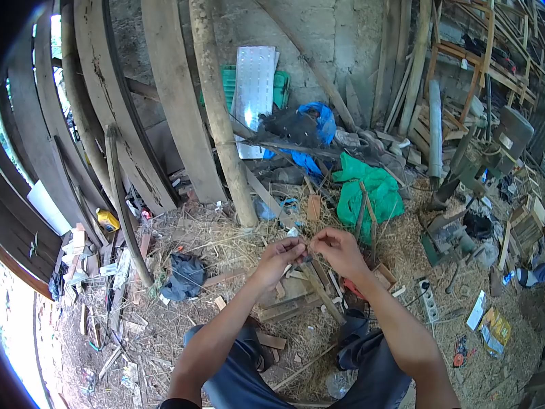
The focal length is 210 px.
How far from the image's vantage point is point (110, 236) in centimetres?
106.0

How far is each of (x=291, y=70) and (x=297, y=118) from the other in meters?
0.440

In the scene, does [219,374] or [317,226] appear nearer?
[219,374]

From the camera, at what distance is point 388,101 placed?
1232 millimetres

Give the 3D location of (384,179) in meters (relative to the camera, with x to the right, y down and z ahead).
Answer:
(0.528, -0.125, 0.896)

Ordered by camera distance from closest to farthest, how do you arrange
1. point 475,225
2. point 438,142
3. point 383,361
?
1. point 383,361
2. point 475,225
3. point 438,142

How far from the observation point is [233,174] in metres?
0.857

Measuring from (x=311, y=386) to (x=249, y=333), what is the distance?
1.069 feet

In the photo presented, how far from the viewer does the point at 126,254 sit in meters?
0.961

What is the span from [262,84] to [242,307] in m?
1.110

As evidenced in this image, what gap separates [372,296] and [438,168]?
3.414 feet

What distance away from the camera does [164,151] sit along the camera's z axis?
114.4 centimetres

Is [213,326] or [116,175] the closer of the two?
[213,326]

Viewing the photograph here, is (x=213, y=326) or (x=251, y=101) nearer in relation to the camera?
(x=213, y=326)

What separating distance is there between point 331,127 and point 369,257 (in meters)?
0.763

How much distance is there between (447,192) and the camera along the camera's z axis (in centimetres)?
68.5

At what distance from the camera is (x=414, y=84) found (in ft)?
3.269

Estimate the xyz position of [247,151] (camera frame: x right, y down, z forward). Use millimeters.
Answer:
(-150, -308, 1196)

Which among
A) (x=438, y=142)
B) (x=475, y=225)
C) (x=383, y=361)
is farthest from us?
(x=438, y=142)

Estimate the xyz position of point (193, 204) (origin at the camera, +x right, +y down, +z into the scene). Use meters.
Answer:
(-0.466, -0.001, 1.183)

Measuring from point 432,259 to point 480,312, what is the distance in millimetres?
462

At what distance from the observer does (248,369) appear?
1.173 feet

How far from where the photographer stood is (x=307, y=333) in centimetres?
70.0
